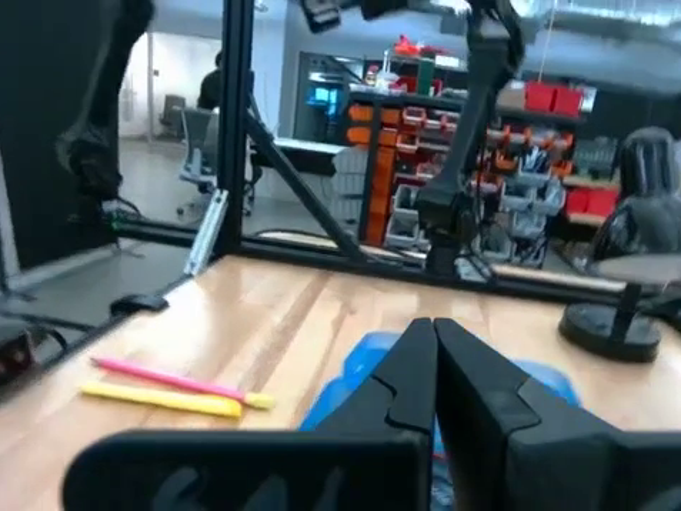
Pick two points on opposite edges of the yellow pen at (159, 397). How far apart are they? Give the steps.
Physical span ≈ 13.6 cm
Edge pixels: (80, 388), (240, 408)
Apparent span = √((240 − 80)² + (408 − 388)²) = 161 px
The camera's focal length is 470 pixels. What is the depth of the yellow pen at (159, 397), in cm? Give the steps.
Distance from the camera = focal length × physical span / apparent span = 470 × 13.6 / 161 = 39.7 cm
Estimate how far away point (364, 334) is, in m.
0.552
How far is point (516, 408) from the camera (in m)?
0.064
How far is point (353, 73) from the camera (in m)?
4.215
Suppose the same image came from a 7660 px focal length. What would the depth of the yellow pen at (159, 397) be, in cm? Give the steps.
Distance from the camera = focal length × physical span / apparent span = 7660 × 13.6 / 161 = 647.1 cm
